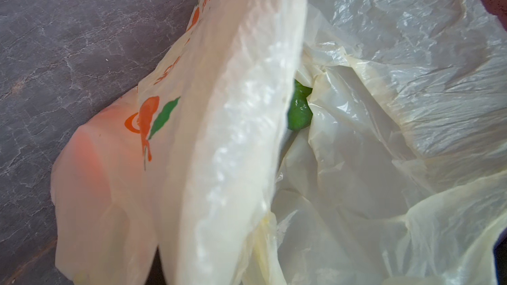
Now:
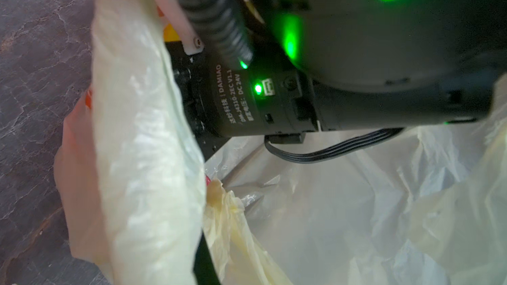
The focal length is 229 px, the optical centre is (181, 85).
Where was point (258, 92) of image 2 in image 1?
moved
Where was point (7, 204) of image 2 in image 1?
out of view
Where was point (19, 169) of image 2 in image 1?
[6, 211]
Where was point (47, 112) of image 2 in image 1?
[41, 155]
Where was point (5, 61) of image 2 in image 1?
[13, 103]
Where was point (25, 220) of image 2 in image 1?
[1, 265]
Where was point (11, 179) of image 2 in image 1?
out of view
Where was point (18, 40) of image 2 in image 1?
[28, 84]
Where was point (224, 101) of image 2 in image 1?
moved
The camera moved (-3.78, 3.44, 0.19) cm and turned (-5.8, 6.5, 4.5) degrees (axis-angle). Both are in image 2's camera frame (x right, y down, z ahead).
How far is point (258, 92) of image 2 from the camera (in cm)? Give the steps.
In image 1: it moved, so can't triangulate
Depth by eye ≈ 10.6 cm
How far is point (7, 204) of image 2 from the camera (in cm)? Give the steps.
In image 1: out of view, so can't triangulate
Depth by eye ≈ 20.3 cm
